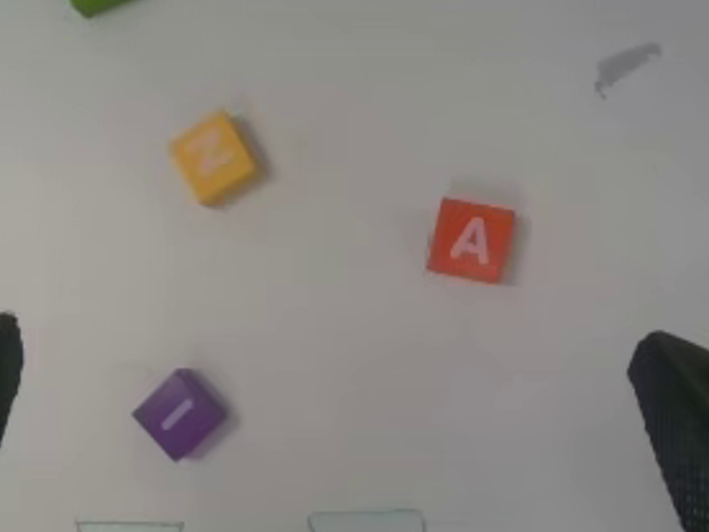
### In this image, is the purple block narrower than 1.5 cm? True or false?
false

